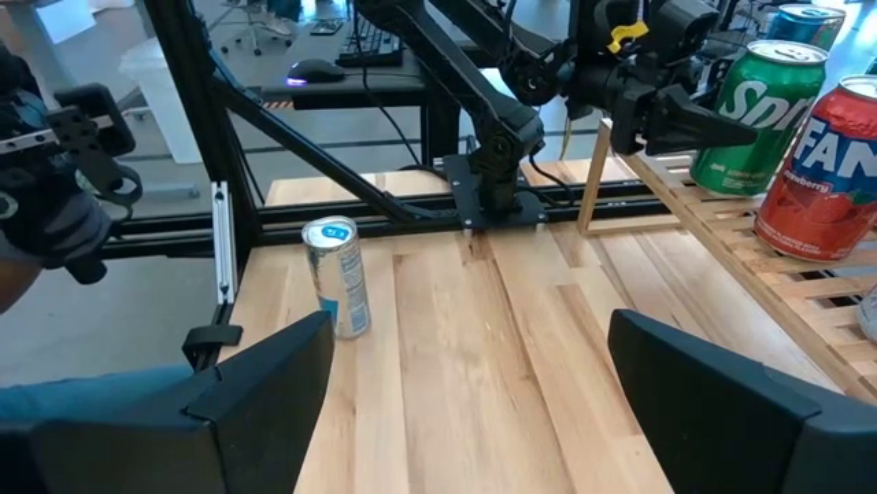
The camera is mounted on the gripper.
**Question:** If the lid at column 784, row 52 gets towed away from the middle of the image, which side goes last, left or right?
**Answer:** left

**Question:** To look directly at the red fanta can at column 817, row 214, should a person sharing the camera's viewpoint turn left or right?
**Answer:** right

